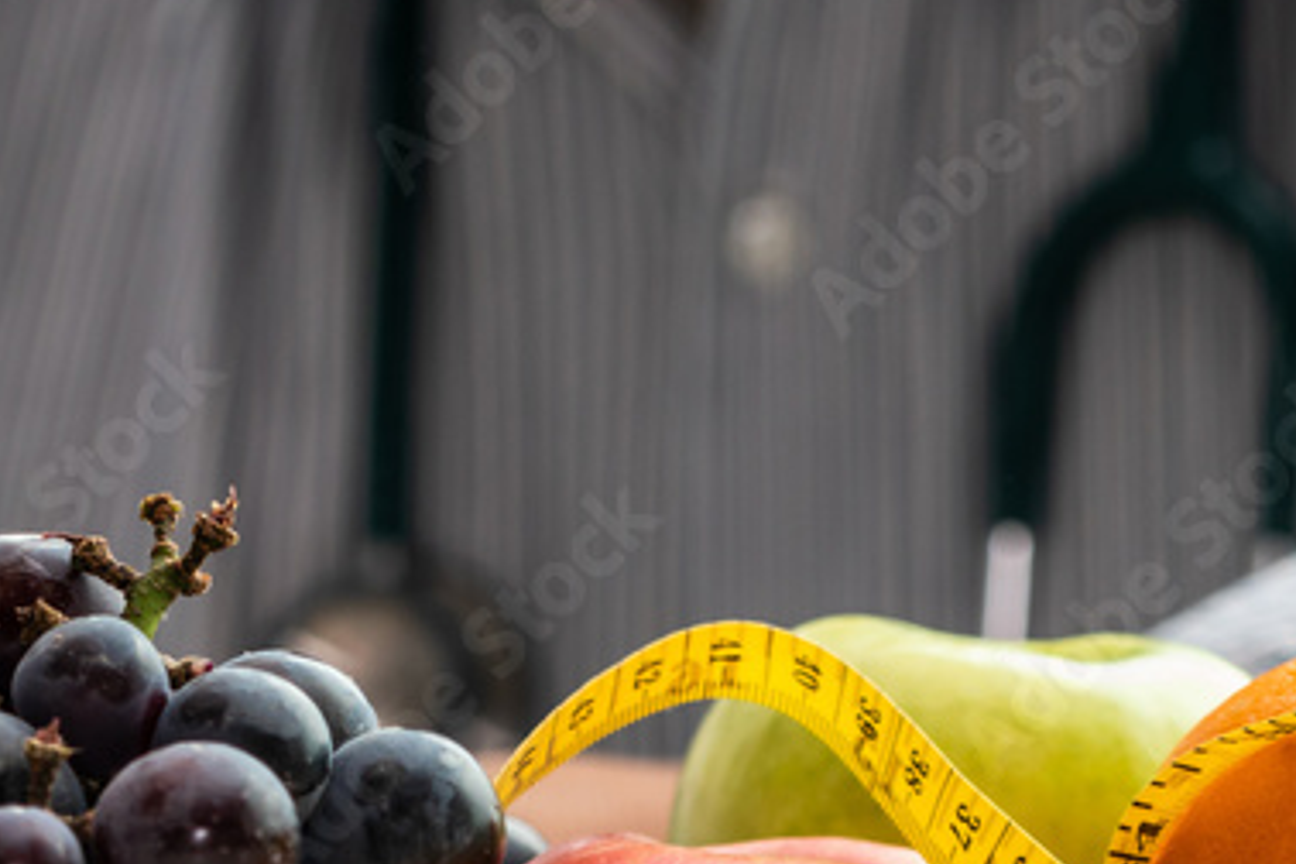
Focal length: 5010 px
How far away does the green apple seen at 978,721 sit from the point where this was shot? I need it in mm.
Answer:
720 millimeters.
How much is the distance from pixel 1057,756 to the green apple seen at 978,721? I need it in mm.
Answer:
12 millimeters.
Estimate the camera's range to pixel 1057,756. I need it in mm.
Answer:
718 millimeters.
